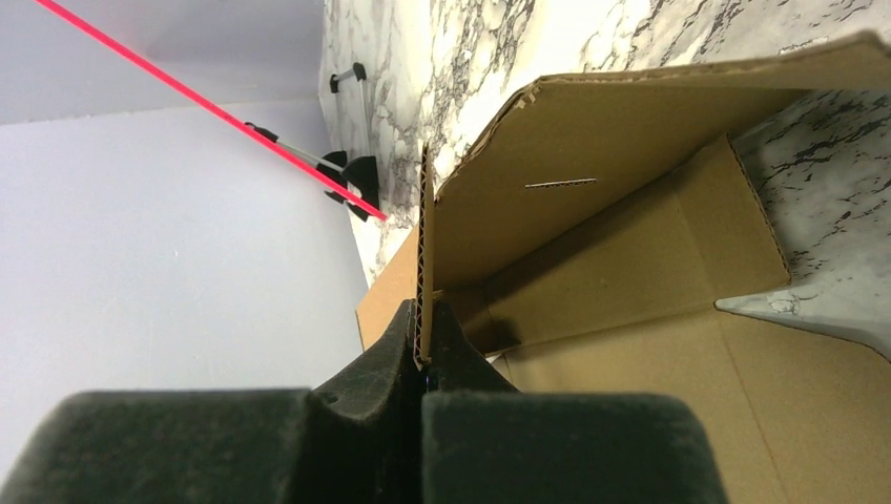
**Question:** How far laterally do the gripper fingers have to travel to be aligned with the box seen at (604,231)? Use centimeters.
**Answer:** 7.4 right

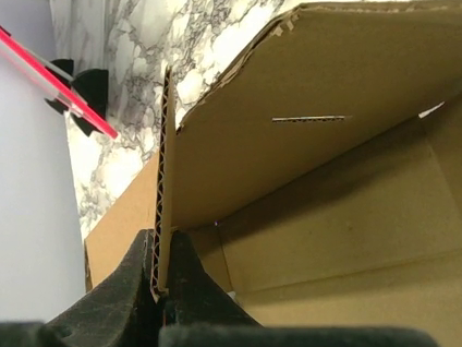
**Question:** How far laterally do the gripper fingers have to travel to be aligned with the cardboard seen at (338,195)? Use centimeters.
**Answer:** 7.3 right

